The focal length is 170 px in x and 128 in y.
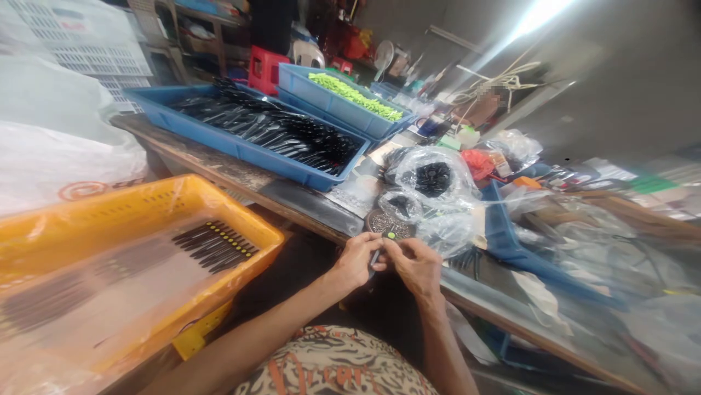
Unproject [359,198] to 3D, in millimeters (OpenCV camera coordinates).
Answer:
(34, 0, 420)

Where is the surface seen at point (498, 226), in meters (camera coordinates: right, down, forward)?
(0.408, 0.099, 0.460)

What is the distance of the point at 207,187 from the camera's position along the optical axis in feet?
1.45

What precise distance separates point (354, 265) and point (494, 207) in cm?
53.6

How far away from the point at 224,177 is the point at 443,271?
0.49 meters

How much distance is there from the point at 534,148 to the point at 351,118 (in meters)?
0.94

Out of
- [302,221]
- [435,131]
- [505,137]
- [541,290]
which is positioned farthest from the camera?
[435,131]

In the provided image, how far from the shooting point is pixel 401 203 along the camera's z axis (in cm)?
41.0

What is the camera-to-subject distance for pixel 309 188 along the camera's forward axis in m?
0.39

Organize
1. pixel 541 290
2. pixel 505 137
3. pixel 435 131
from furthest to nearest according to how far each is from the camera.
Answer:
pixel 435 131 → pixel 505 137 → pixel 541 290

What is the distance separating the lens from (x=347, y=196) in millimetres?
408

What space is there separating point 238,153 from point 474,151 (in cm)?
105.4

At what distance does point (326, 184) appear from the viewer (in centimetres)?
36.3

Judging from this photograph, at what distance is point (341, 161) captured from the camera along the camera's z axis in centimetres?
46.5

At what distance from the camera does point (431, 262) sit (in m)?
0.24

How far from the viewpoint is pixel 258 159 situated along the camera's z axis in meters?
0.34

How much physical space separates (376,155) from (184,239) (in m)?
0.71

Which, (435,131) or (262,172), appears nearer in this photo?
(262,172)

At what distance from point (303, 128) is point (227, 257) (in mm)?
556

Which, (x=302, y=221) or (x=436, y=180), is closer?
(x=302, y=221)

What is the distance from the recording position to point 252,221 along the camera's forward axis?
1.424 feet

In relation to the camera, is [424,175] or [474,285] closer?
[474,285]

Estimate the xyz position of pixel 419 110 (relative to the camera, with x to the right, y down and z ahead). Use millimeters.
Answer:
(427, -672, 997)
